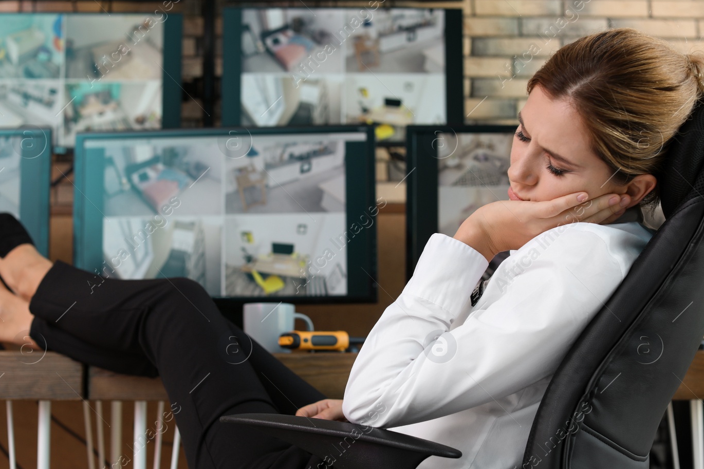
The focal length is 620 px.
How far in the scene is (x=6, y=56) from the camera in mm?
1875

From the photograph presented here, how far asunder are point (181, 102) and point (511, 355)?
1.49 metres

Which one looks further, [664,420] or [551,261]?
[664,420]

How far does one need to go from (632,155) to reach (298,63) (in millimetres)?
1291

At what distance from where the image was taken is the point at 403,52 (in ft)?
6.21

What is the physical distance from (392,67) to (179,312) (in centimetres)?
113

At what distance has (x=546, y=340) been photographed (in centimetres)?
69

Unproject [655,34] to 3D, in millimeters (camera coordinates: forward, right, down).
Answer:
(2006, 968, -636)

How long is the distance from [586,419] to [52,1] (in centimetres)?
200

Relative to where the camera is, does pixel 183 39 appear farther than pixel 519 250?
Yes

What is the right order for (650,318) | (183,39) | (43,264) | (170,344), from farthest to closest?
(183,39) > (43,264) > (170,344) > (650,318)

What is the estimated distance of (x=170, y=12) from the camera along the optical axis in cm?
193

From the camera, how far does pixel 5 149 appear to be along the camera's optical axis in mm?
1731

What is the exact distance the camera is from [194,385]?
97 cm

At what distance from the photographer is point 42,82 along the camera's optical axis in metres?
1.87

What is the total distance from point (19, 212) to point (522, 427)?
151 centimetres

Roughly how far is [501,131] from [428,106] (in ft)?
0.85

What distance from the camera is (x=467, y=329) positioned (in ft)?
2.37

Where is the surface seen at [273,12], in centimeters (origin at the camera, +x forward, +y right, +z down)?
(190, -24, -68)

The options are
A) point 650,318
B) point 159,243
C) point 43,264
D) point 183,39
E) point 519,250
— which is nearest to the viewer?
point 650,318

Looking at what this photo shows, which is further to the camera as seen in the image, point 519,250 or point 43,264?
point 43,264

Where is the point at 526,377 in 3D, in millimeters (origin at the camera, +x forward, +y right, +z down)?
(714, 201, 165)

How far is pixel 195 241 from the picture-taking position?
5.45 feet
